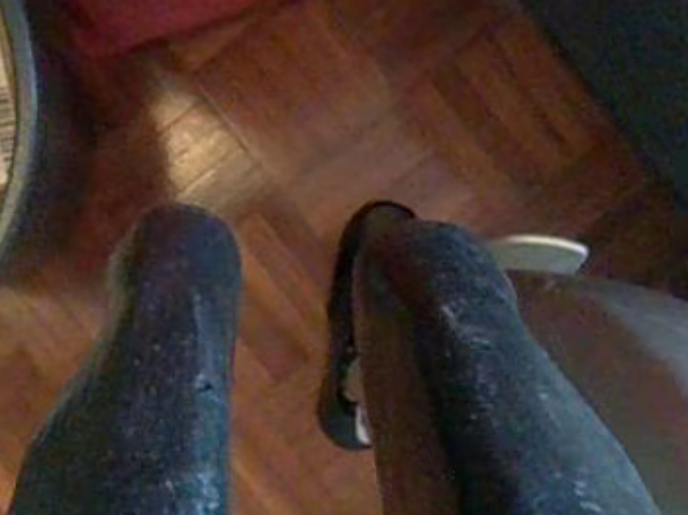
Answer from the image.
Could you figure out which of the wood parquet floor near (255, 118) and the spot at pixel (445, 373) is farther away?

the wood parquet floor near (255, 118)

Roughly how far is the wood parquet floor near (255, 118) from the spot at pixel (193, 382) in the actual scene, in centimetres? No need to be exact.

57 cm

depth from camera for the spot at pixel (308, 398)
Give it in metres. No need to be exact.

0.65 m

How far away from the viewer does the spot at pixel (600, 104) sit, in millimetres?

639 mm

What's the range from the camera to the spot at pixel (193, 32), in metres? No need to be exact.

0.61 m

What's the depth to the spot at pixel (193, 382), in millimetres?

65 mm

